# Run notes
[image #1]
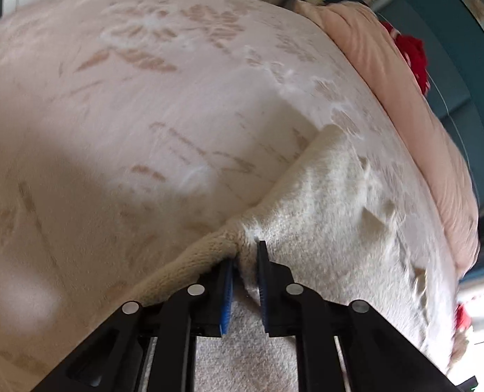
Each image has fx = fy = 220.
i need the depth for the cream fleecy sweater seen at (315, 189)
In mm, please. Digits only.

185

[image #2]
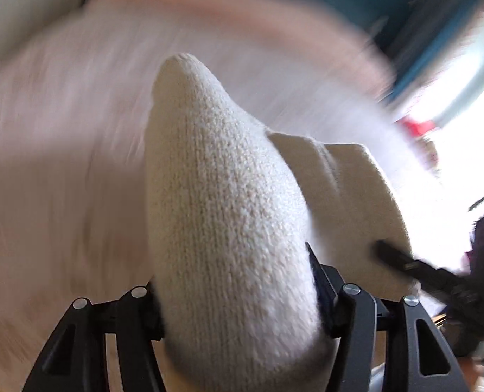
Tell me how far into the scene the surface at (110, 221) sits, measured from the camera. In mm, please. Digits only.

174

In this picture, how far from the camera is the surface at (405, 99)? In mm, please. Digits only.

1499

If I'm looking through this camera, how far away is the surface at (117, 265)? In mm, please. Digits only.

157

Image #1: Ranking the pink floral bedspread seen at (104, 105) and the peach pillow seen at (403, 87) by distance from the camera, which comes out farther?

peach pillow

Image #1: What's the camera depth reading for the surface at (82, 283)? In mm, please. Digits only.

73

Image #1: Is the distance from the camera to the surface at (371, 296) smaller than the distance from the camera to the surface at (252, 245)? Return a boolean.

False

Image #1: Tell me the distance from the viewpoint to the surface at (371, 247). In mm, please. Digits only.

216

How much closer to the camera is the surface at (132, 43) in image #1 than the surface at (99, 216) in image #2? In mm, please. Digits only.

40

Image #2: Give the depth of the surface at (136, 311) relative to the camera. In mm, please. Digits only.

65

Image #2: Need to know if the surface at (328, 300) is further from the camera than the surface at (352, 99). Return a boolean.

False

